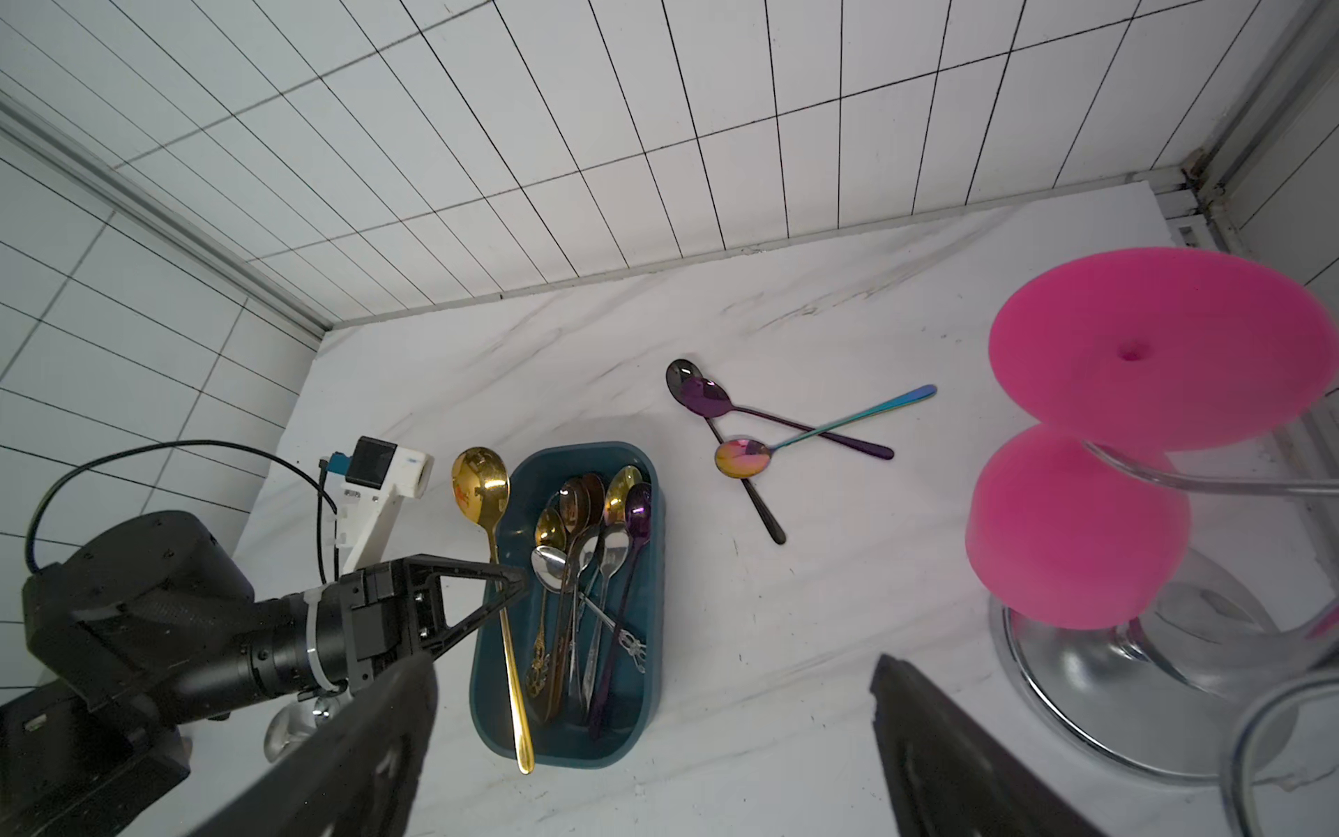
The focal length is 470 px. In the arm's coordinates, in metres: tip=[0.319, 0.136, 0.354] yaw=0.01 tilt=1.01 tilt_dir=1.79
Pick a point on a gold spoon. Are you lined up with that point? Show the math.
Gold spoon: at (551, 533)
Where the gripper would land if lowered vertically: (787, 698)
Gap right in the image ≈ -0.217 m
Gap up in the image ≈ 0.137 m
Image right, in the arm's axes = (cos(yaw), sin(yaw)) = (cos(0.01), sin(0.01)) = (1.000, 0.010)
Image up, in the arm's axes = (-sin(yaw), cos(yaw)) = (-0.010, 1.000)
Move = gap right × image right + gap up × image up = -0.217 × (1.000, 0.010) + 0.137 × (-0.010, 1.000) = (-0.218, 0.135) m
Target = tip + move = (0.319, 0.136) + (-0.218, 0.135) = (0.101, 0.271) m
Length of the move = √((-0.218)² + 0.135²) = 0.256 m
Lined up (within 0.02 m)? 0.256 ≥ 0.02, so no
